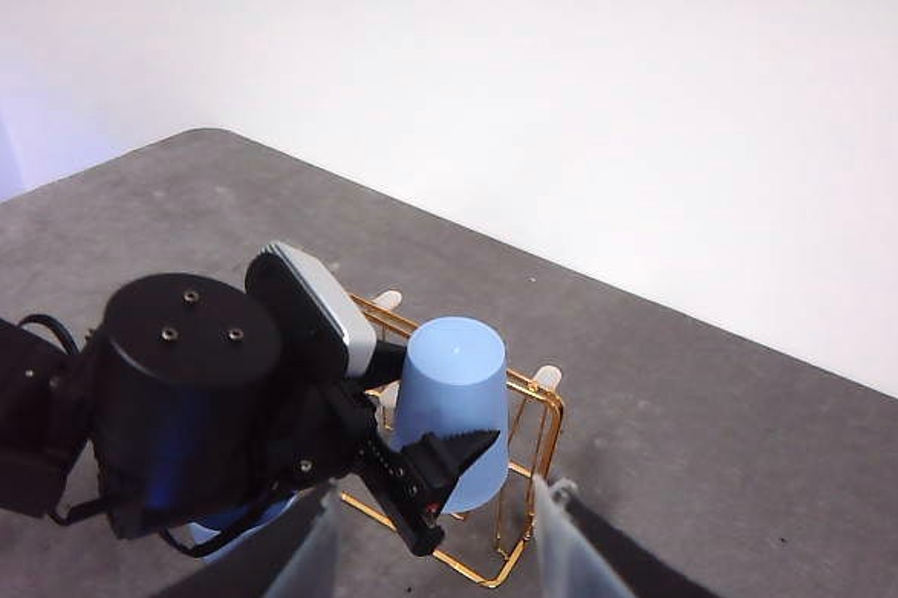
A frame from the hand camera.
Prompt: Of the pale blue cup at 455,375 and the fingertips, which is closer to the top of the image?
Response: The pale blue cup at 455,375.

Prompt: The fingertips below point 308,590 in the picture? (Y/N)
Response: N.

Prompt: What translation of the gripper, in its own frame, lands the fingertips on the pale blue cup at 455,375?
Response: 0.3 centimeters to the right; 5.3 centimeters down; 19.5 centimeters forward.

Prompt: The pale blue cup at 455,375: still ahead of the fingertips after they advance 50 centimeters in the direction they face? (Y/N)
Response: N.

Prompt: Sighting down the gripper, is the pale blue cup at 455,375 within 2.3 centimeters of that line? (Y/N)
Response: N.

